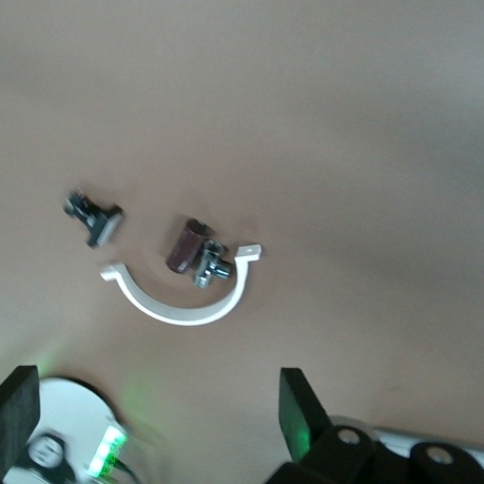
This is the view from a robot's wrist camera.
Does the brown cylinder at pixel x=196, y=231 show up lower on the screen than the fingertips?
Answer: No.
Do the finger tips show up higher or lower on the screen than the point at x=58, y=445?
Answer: The finger tips are higher in the picture.
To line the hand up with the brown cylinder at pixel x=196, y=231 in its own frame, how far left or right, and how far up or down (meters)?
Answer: Move 0.023 meters to the right and 0.041 meters up.
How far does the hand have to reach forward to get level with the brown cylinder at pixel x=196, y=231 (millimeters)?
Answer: Estimated 298 millimeters.
